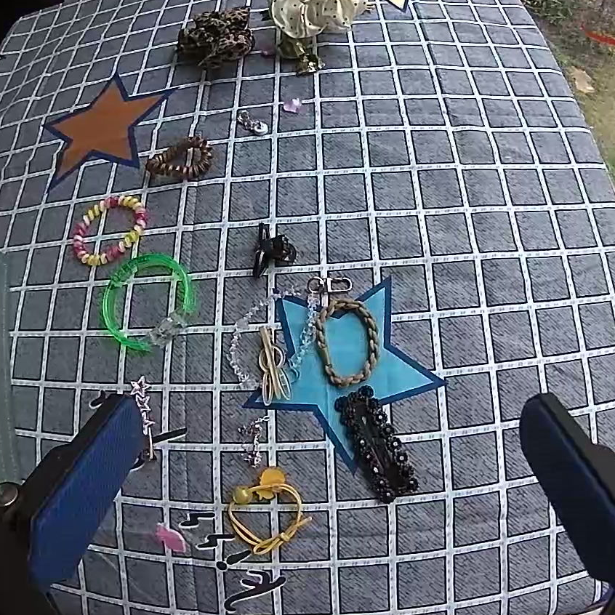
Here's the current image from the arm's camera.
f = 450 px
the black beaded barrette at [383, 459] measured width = 0.03 m
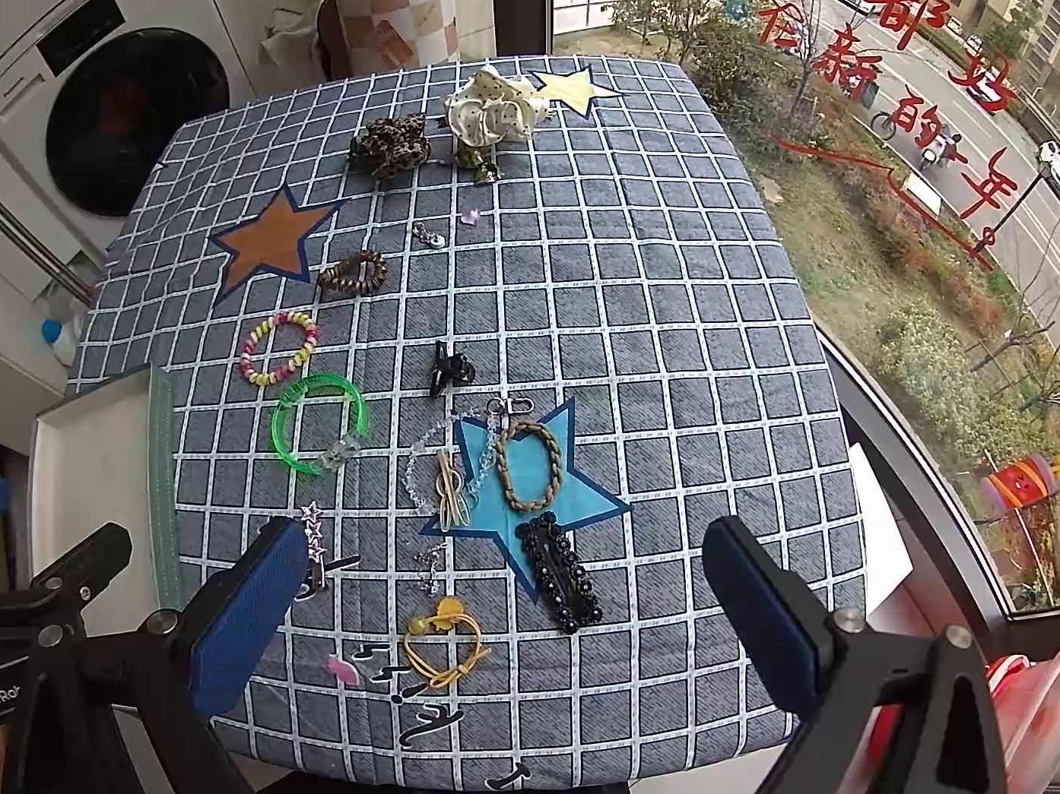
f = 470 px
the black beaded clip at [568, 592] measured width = 0.03 m
